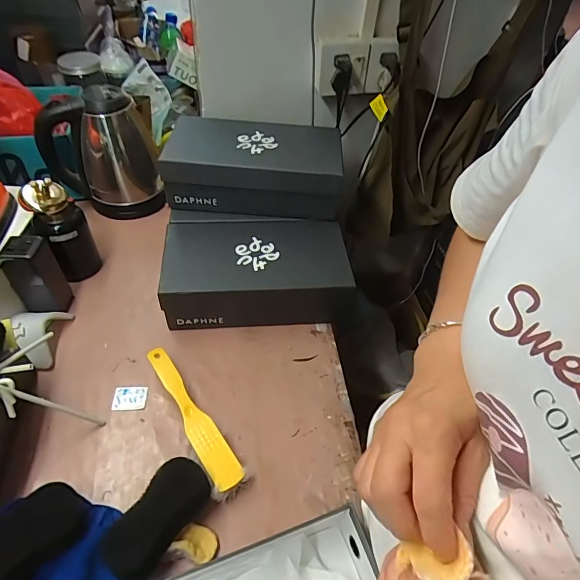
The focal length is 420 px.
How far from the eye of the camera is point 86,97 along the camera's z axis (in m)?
0.702

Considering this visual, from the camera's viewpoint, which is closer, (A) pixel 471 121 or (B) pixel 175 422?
(B) pixel 175 422

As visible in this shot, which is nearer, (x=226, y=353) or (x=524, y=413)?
(x=524, y=413)

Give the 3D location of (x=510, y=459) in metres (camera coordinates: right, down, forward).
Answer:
(0.117, 0.090, 0.222)

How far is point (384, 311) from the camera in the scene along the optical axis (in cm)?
116.8

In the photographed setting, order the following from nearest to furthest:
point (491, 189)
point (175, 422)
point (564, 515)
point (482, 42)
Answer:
point (564, 515)
point (491, 189)
point (175, 422)
point (482, 42)

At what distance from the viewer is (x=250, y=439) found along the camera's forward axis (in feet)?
1.861

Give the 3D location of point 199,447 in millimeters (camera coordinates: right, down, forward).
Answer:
(-114, 199, 527)

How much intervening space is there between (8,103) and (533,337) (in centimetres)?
90.6

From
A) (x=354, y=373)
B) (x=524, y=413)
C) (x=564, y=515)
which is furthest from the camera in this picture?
(x=354, y=373)

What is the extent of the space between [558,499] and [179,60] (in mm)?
1055

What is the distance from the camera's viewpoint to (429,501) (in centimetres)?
23.1

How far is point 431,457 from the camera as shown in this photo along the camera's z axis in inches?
9.41

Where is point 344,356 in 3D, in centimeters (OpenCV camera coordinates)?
(15.2, 18.5, 116.1)

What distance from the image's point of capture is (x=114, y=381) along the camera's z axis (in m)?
0.613

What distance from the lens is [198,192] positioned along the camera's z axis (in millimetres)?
700

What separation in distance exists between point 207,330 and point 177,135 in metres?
0.338

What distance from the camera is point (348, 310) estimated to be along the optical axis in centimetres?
113.1

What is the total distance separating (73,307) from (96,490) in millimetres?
307

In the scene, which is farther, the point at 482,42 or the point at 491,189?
the point at 482,42

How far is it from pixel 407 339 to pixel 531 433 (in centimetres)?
102.0

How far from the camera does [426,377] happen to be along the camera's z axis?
0.299m

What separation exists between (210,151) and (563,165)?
60.8 cm
